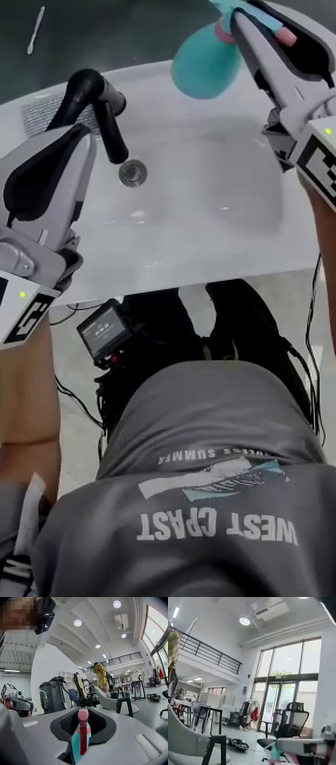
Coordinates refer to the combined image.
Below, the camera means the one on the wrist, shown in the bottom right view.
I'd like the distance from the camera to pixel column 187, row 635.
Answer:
567.7 cm
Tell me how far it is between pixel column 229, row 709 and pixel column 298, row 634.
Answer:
482.1 cm
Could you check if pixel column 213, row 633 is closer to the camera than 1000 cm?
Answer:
yes
